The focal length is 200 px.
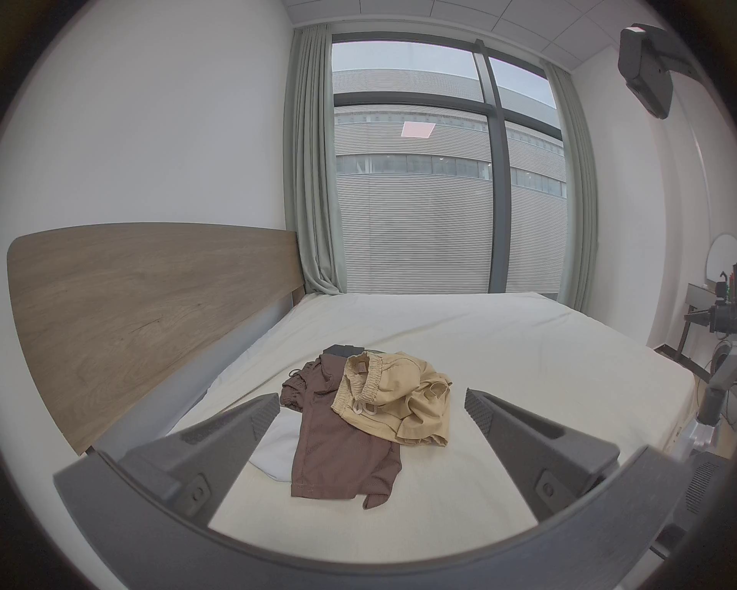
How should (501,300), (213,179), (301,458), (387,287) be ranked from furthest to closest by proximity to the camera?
(387,287) → (501,300) → (213,179) → (301,458)

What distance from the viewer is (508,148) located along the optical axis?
123.0 cm

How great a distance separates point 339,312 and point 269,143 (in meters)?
1.15

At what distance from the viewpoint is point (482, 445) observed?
1.049ft

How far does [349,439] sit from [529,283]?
191.6 cm

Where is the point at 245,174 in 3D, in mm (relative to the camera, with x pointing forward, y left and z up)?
(793, 605, 595)

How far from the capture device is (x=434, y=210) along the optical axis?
4.824 ft

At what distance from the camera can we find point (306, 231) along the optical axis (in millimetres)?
1298

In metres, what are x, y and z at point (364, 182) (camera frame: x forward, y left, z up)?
(1.405, 0.027, 0.867)

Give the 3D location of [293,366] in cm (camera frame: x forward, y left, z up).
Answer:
(60.5, 24.6, -23.0)

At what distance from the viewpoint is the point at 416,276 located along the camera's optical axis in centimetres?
160.8

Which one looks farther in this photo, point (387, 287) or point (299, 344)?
point (387, 287)

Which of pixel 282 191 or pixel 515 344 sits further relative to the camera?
pixel 282 191

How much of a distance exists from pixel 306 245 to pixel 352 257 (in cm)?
39.0

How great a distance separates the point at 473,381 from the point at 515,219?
60.46 inches

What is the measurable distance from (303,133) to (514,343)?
5.790ft

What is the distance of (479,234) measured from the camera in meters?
1.52

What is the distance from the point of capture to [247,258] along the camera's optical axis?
0.78 meters

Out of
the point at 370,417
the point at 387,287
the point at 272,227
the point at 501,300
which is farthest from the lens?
the point at 387,287

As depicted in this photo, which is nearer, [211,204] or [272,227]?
[211,204]

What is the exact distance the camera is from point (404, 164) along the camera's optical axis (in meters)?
1.37

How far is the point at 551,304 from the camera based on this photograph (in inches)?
44.57

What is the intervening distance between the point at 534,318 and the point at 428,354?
765 millimetres
